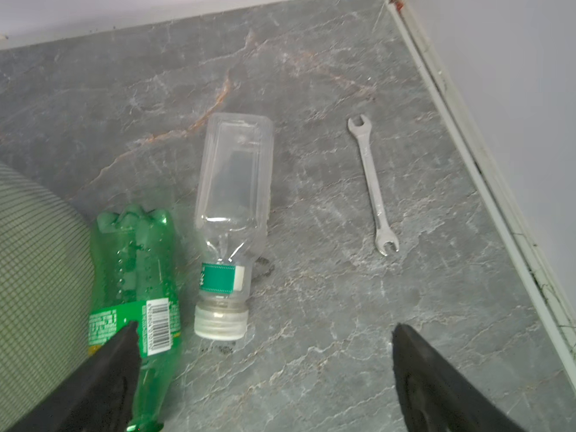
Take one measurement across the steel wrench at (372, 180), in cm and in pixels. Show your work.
Physical size ≈ 12.9 cm
Edges: (357, 117), (388, 245)
Apparent size = sqrt((388 - 357)^2 + (245 - 117)^2) = 132 px
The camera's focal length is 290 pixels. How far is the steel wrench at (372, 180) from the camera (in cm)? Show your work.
Depth = focal length * physical size / apparent size = 290 * 12.9 / 132 = 28.3 cm
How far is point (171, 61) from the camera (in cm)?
34.4
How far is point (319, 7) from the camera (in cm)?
37.3
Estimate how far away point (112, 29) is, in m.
0.361
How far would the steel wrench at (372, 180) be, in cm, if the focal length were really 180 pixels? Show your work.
Depth = focal length * physical size / apparent size = 180 * 12.9 / 132 = 17.6 cm
